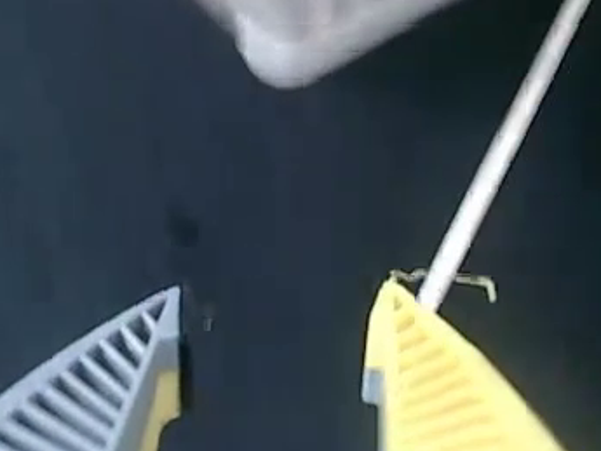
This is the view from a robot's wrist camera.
Pick the farther one: the point at <53, 448> or the point at <58, 244>. the point at <58, 244>
Tell me how far it is between the loose chopstick at <535, 87> and the point at <573, 300>. 7.6 centimetres
Give the depth of the loose chopstick at <535, 87> relative to the camera. 29.2 centimetres
At what distance from the camera does the point at <122, 65> appear? 31.3 centimetres
For this image, determine the depth of the point at <46, 194>. 31.9 centimetres
Are the camera and the point at <573, 300> separated by more than 10 centimetres? True or false? true
